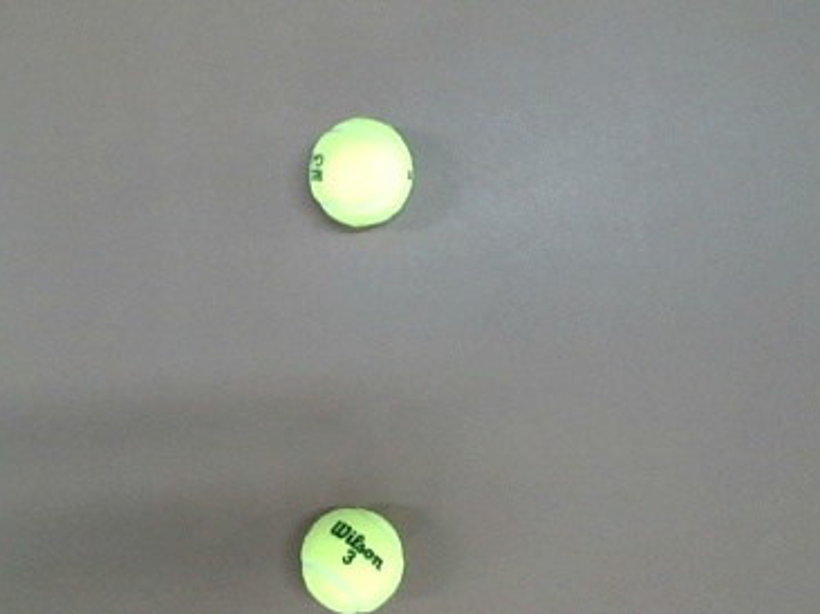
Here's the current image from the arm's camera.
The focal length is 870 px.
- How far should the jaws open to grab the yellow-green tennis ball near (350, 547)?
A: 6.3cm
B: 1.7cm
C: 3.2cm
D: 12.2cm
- A
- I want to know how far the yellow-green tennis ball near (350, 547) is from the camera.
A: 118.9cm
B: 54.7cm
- B
